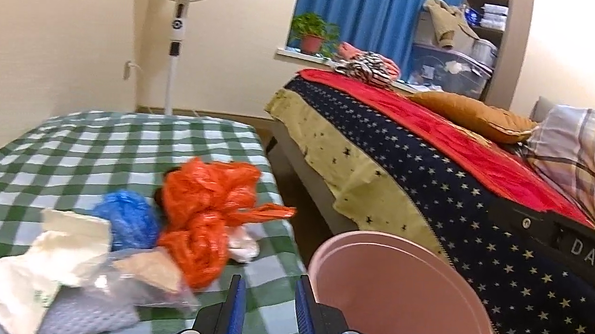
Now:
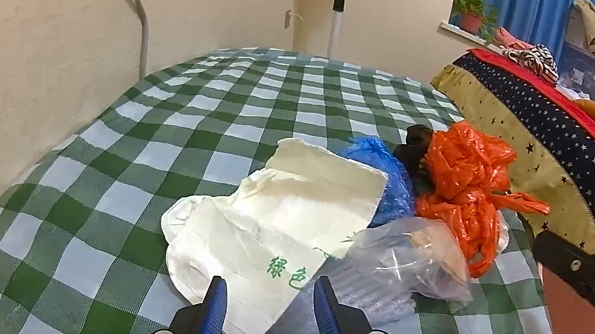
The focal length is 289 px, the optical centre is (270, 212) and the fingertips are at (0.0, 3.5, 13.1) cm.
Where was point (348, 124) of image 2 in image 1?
[127, 178]
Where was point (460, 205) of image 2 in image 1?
[192, 229]
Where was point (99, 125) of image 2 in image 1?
out of view
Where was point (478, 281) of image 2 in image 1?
[215, 289]
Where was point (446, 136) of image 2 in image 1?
[174, 176]
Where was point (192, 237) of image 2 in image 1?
[0, 284]
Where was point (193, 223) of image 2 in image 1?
[0, 276]
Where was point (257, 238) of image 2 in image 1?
[29, 279]
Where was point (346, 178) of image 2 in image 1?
[87, 229]
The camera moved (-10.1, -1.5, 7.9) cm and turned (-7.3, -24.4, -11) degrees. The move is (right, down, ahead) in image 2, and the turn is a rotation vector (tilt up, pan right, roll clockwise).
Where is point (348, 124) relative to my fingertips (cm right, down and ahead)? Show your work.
Match in image 1: (127, 178)
Lens distortion: too large to triangulate
Depth ~ 30.4 cm
Right of the camera ~ 8.7 cm
Down from the camera ~ -9.8 cm
From the fingertips = (right, down, depth) - fingertips = (8.7, -9.8, 30.4) - (0.0, 3.5, 13.1) = (8.7, -13.3, 17.3) cm
Is that point where the fingertips would close? no
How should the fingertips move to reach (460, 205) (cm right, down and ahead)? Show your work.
Match in image 1: (192, 229)
Lens distortion: too large to triangulate
Depth ~ 18.2 cm
Right of the camera ~ 14.2 cm
Down from the camera ~ -0.5 cm
From the fingertips = (right, down, depth) - fingertips = (14.2, -0.5, 18.2) - (0.0, 3.5, 13.1) = (14.2, -4.0, 5.1) cm
Is that point where the fingertips would close? no
